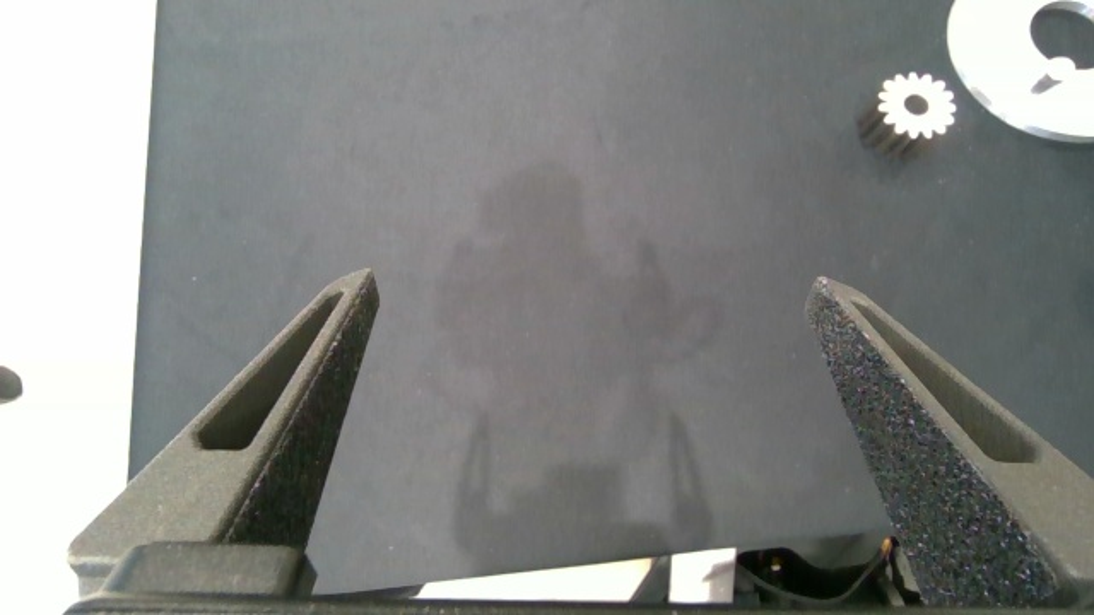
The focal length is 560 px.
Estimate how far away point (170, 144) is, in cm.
36.3
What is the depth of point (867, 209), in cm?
33.3
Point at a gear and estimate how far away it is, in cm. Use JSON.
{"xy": [910, 117], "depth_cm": 31.7}
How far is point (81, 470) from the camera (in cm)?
31.9
